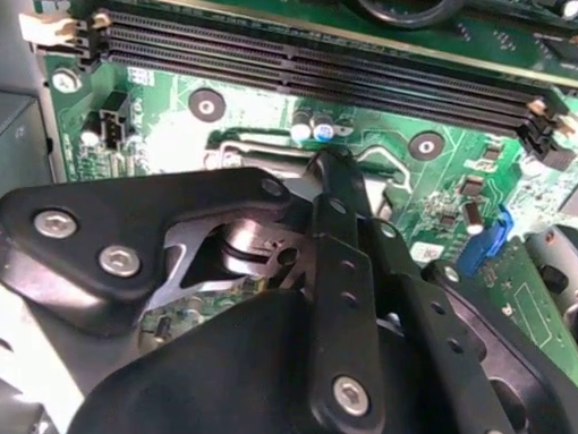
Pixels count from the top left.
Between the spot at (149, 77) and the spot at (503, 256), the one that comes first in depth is the spot at (149, 77).
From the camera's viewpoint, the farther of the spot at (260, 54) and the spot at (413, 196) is the spot at (413, 196).
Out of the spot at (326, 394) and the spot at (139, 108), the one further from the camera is the spot at (139, 108).
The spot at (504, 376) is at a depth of 0.10 meters.
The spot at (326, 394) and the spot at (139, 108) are 0.12 meters apart.
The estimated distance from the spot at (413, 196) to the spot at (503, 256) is 0.04 meters.
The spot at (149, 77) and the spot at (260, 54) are 0.04 meters apart.
